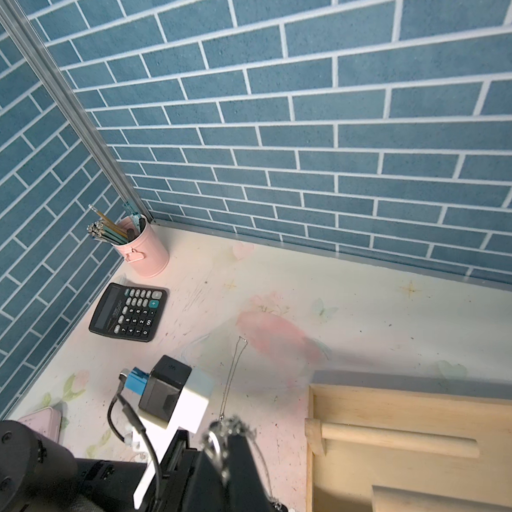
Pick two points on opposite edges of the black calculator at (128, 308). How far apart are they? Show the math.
Real size ≈ 11.5 cm
Edges: (123, 338), (132, 286)
Size in pixels = √((132 - 123)² + (338 - 286)²) = 53 px
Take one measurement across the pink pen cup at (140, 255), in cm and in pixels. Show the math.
Real size ≈ 8.7 cm
Edges: (129, 263), (161, 242)
Size in pixels = √((161 - 129)² + (263 - 242)²) = 38 px
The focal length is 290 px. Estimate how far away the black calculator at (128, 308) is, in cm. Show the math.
Distance = focal length · real size / size in pixels = 290 · 11.5 / 53 = 62.9 cm
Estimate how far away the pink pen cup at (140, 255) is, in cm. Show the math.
Distance = focal length · real size / size in pixels = 290 · 8.7 / 38 = 66.4 cm
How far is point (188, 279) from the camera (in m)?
0.678
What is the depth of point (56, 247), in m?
0.691
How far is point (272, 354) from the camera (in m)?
0.518
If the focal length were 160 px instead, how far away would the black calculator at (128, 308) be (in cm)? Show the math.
Distance = focal length · real size / size in pixels = 160 · 11.5 / 53 = 34.7 cm
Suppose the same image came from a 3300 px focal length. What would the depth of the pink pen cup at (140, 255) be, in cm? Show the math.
Distance = focal length · real size / size in pixels = 3300 · 8.7 / 38 = 755.5 cm
